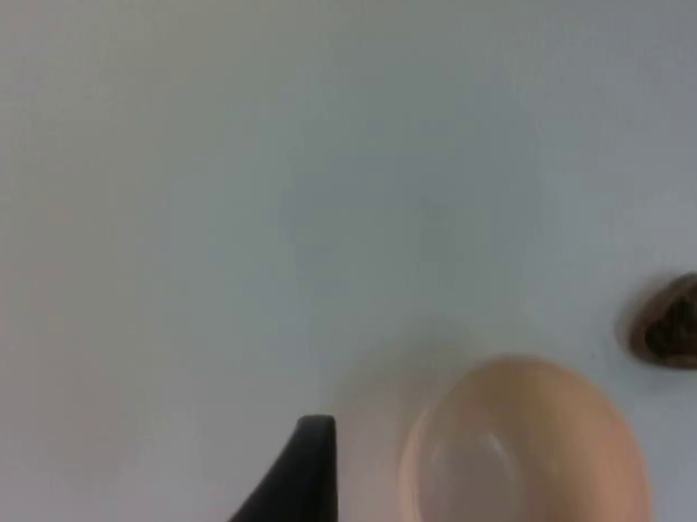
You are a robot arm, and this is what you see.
Q1. What's the distance from my viewpoint to the bowl at (527, 451)? (Unit: inches) Number only.
A1. 16.8

Q2. What's the distance from my viewpoint to the point at (620, 204)? (Unit: inches) Number only.
A2. 21.1

Q3. What's the distance from my viewpoint to the point at (644, 402)? (Unit: inches) Number only.
A3. 18.7

Q4. What's the distance from my viewpoint to the point at (563, 34)? (Unit: inches) Number only.
A4. 23.0

Q5. What's the distance from my viewpoint to the point at (306, 361)? (Unit: inches) Number only.
A5. 15.5

